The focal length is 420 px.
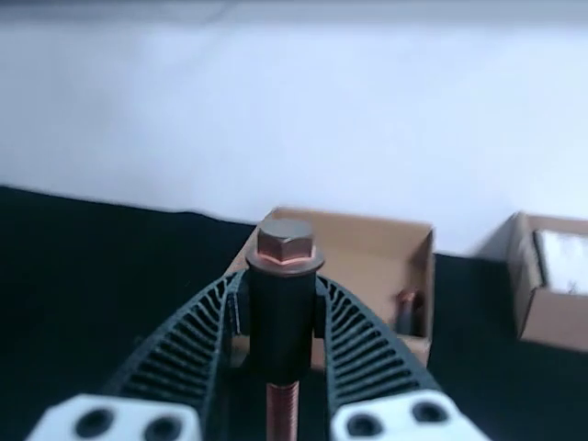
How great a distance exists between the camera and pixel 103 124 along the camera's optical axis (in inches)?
20.17

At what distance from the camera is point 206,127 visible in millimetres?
468

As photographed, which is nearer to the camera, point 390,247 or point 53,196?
point 390,247

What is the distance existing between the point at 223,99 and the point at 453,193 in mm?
255

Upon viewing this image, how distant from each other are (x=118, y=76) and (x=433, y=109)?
344 mm

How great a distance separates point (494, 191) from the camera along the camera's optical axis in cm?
39.6

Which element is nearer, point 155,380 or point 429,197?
point 155,380

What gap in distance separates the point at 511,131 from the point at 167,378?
37.4cm

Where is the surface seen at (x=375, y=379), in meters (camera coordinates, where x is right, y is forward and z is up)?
(0.017, 0.085, -0.033)

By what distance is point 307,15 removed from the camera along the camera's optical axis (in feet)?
1.27

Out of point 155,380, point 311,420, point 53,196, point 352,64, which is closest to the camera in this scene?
point 155,380

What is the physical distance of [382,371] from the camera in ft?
0.29

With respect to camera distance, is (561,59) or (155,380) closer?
(155,380)

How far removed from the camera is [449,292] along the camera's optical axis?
0.39 m

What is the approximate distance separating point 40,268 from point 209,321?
1.382 ft

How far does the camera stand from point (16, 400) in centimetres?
29.7

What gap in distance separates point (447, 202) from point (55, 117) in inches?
18.96

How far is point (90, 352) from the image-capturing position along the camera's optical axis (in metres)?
0.34

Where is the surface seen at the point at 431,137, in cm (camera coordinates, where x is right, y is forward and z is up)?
(13.4, 39.4, 7.3)

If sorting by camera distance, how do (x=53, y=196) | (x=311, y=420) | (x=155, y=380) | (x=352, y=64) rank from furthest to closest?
(x=53, y=196) > (x=352, y=64) > (x=311, y=420) > (x=155, y=380)

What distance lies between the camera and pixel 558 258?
1.227 ft

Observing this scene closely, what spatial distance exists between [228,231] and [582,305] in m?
0.35

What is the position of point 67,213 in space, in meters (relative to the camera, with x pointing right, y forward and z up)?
(-0.297, 0.562, 0.002)
